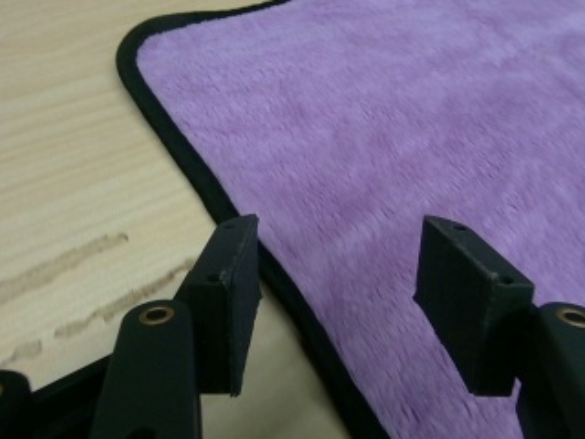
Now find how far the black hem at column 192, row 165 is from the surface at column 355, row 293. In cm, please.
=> 8.3cm
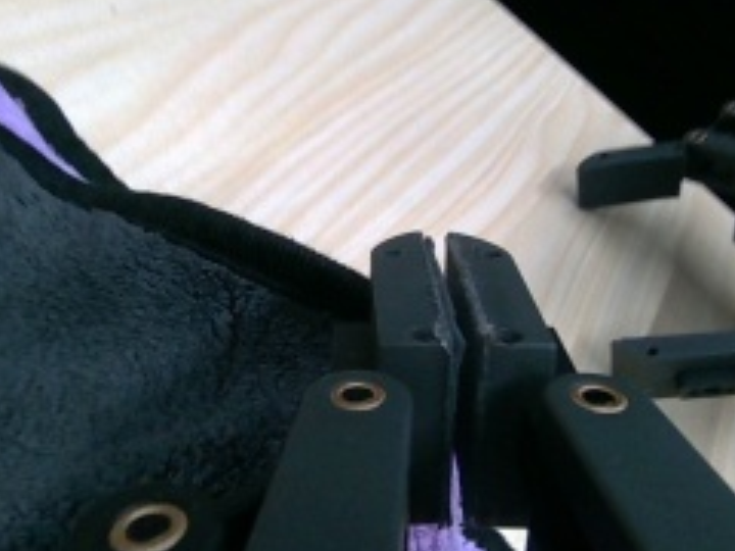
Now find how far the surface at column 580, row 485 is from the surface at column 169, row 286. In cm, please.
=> 10.5cm
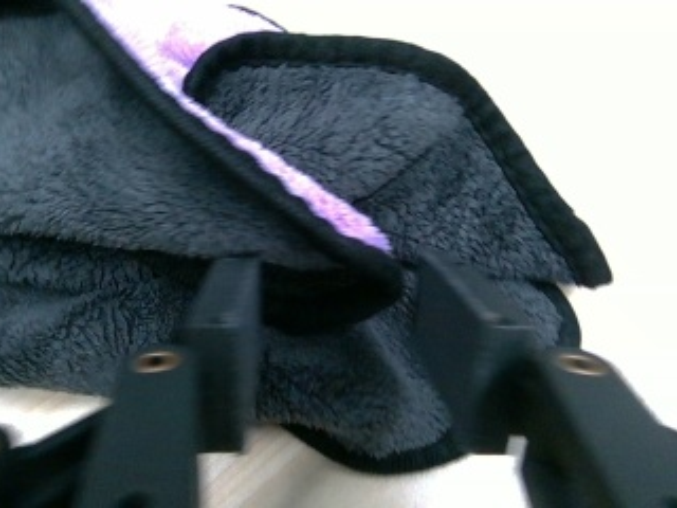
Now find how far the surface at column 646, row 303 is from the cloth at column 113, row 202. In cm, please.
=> 15.6cm
